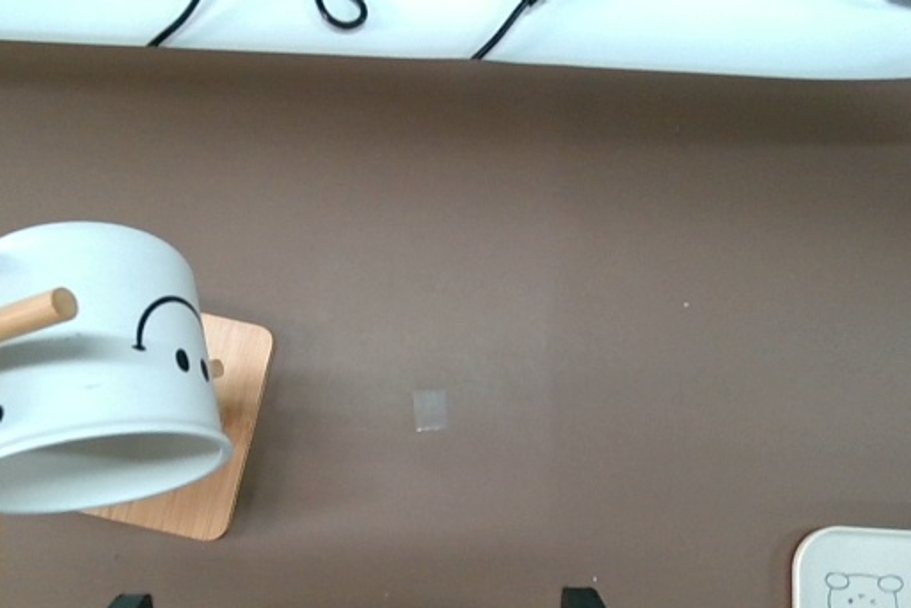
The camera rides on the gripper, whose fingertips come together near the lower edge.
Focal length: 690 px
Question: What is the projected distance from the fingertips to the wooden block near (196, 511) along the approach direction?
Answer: About 32.8 centimetres, forward only.

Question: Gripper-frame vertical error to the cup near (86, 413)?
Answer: Move the gripper 3.5 centimetres up.

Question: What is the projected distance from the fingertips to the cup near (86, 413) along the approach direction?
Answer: About 5.9 centimetres, forward only.

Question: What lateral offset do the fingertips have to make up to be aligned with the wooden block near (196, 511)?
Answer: Best guess: 14.2 centimetres to the left.

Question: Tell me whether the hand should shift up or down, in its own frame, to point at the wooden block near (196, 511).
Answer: Shift down.

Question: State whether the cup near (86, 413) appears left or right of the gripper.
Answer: Left, no doubt.

